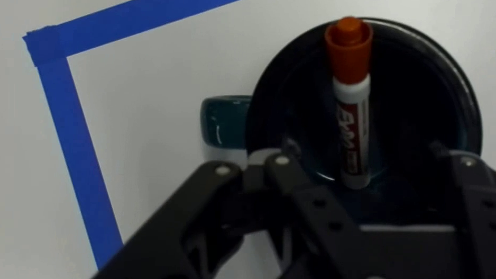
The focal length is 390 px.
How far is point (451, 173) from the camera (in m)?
0.121
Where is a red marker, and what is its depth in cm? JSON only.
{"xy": [350, 33], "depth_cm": 15.0}
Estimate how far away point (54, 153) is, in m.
0.276
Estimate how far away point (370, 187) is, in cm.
23.0
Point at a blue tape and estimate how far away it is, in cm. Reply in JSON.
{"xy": [54, 70], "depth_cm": 27.4}
